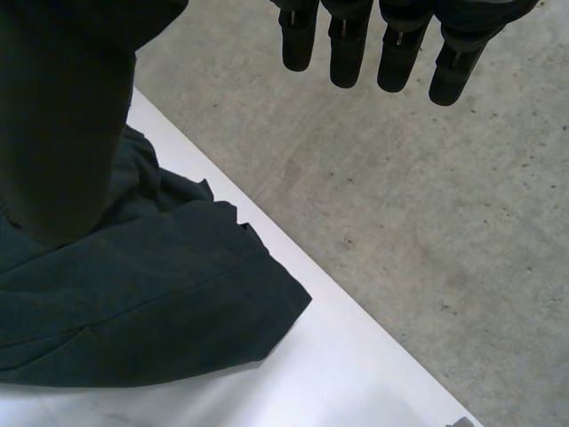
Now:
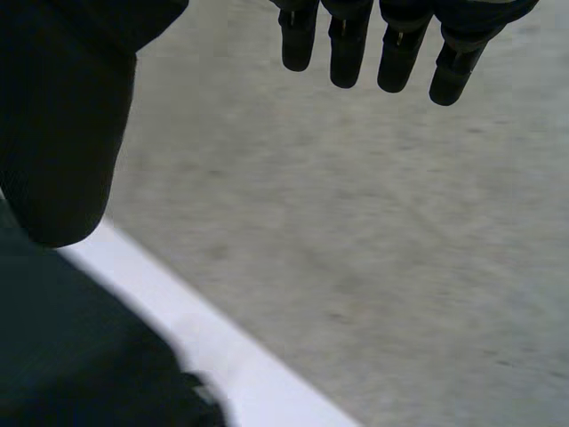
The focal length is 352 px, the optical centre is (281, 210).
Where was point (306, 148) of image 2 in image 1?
[428, 163]
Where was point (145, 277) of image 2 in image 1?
[292, 257]
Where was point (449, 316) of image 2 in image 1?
[559, 321]
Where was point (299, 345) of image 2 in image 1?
[410, 328]
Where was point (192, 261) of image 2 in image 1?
[326, 249]
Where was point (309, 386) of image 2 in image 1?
[417, 363]
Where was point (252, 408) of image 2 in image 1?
[373, 362]
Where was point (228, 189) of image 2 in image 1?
[359, 194]
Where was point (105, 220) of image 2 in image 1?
[262, 212]
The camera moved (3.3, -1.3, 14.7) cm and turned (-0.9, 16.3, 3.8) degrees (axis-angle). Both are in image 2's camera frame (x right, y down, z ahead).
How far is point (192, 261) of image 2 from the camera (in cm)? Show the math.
Match in image 1: (326, 249)
Lens distortion: small
Corrected for the turn = (326, 249) rotated by (0.9, -16.3, -3.8) degrees = (228, 244)
Parallax in x = 228 − 192 = 36 px
Pixels from centre = 228 − 281 = -53 px
Depth = (focal length × move right − pixels from centre × move ahead) / parallax = (352 × 3.3 − (-53) × 14.7) / 36 = (1161.6 − (-779.1)) / 36 = 1940.7 / 36 = 53.9 cm
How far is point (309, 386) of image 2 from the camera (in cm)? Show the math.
Match in image 1: (417, 363)
Lens distortion: small
Corrected for the turn = (417, 363) rotated by (0.9, -16.3, -3.8) degrees = (319, 341)
Parallax in y = 341 − 386 = -45 px
Pixels from centre = 341 − 210 = 131 px
Depth = (focal length × move down − pixels from centre × move ahead) / parallax = (352 × (-1.3) − 131 × 14.7) / (-45) = (-457.6 − 1925.7) / (-45) = -2383.3 / (-45) = 53.0 cm
